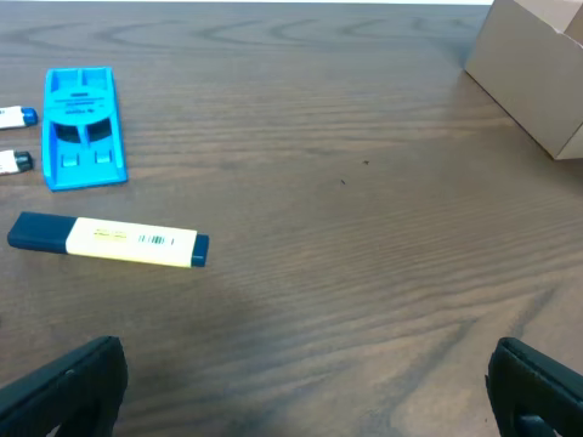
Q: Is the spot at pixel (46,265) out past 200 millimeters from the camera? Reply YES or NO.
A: YES
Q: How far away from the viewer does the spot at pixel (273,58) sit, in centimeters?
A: 47 centimeters.
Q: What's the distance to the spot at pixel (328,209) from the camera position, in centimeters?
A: The depth is 31 centimeters.
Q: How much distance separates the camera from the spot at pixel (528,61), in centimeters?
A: About 41 centimeters.
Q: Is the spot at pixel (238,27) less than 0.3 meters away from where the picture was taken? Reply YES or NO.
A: NO
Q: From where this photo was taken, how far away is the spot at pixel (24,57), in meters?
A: About 0.40 meters.
